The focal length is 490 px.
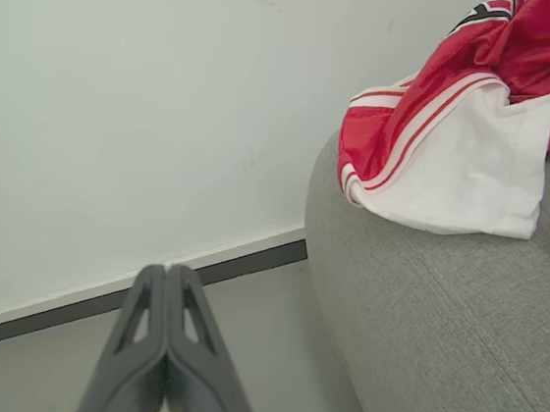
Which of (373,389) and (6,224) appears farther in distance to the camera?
(6,224)

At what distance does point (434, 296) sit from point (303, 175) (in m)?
0.504

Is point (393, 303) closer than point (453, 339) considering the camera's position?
No

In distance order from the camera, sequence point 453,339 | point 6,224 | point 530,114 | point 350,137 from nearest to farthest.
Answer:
1. point 453,339
2. point 530,114
3. point 350,137
4. point 6,224

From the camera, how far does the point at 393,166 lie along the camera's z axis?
37.7cm

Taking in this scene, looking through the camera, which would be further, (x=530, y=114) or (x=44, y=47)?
(x=44, y=47)

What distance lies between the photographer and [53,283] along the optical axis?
31.80 inches

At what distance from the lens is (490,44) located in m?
0.366

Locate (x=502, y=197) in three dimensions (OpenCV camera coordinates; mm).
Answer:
(130, -4, 314)

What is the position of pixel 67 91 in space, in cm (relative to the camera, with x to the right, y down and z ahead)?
(-29.7, -16.7, 66.2)

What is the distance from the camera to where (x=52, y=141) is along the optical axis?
691 millimetres

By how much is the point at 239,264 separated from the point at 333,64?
0.357 meters

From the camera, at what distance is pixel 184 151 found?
0.740 meters

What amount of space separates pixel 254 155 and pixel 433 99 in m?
0.416

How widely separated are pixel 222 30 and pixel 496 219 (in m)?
0.482

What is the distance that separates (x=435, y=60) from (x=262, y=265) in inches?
21.57

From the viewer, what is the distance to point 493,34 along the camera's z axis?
362 millimetres

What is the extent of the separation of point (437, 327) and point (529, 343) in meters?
0.054

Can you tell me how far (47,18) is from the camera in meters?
0.615

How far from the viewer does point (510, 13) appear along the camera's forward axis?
1.193ft

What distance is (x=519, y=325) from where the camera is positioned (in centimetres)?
26.2

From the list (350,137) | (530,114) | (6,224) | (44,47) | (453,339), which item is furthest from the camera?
(6,224)

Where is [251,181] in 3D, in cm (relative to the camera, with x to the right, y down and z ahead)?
(-4.0, -3.9, 78.7)
